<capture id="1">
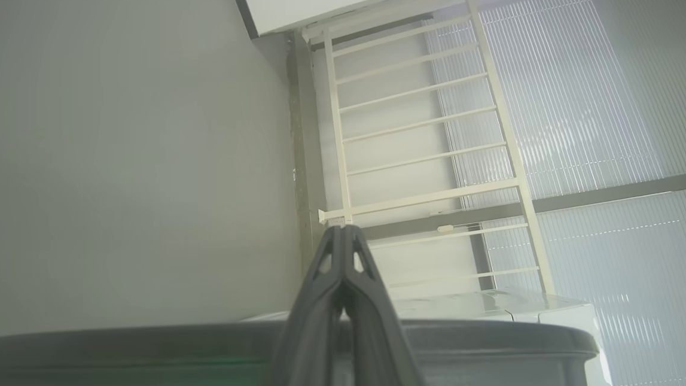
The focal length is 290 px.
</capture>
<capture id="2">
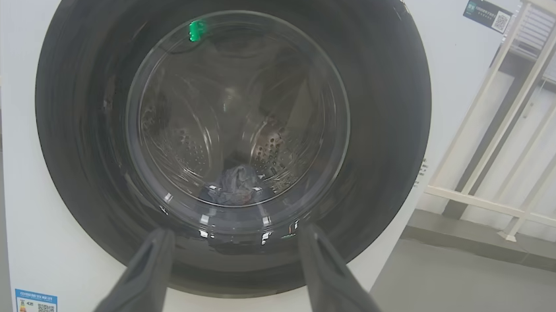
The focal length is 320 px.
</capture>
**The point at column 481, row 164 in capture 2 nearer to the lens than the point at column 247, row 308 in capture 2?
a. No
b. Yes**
a

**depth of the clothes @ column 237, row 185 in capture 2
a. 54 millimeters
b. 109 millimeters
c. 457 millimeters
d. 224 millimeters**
c

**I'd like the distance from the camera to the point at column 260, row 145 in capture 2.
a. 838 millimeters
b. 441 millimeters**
b

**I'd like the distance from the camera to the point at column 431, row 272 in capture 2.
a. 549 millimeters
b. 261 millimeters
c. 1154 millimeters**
c

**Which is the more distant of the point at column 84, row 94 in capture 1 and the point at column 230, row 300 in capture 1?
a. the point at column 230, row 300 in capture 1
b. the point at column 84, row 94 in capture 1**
a

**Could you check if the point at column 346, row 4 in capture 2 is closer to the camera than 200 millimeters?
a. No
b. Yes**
a

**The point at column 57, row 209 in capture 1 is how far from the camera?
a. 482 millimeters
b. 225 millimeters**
a

